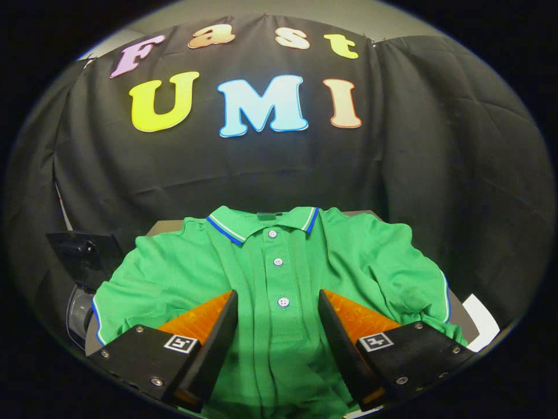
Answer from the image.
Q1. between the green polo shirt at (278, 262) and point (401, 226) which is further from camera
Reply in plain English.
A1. For the green polo shirt at (278, 262) versus point (401, 226), the deeper object is point (401, 226).

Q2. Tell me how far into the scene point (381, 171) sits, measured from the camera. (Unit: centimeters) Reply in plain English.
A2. The estimated depth of point (381, 171) from the camera is 81.9cm.

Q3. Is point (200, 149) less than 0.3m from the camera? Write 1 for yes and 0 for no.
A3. 0

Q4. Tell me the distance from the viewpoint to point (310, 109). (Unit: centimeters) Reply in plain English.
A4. The camera sees point (310, 109) at a depth of 68.6cm.

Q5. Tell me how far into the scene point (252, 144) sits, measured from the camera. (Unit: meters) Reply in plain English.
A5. Along the camera's viewing axis, point (252, 144) is 0.714m out.

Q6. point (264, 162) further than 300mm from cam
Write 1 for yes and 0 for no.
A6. 1

